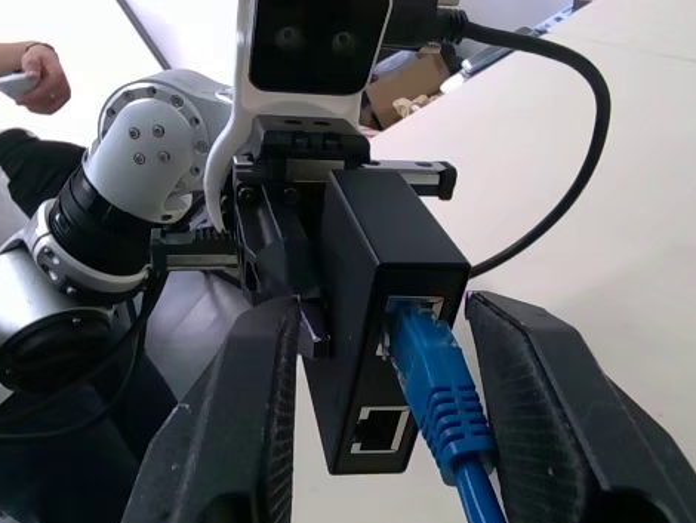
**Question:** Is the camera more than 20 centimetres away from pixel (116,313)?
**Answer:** yes

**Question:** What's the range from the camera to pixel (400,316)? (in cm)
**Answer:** 11.1 centimetres

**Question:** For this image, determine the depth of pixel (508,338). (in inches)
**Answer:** 3.1 inches

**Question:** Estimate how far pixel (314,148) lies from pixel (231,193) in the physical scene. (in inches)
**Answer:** 1.7 inches

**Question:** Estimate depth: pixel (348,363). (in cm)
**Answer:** 12.0 centimetres

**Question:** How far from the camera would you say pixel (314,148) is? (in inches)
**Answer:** 6.8 inches

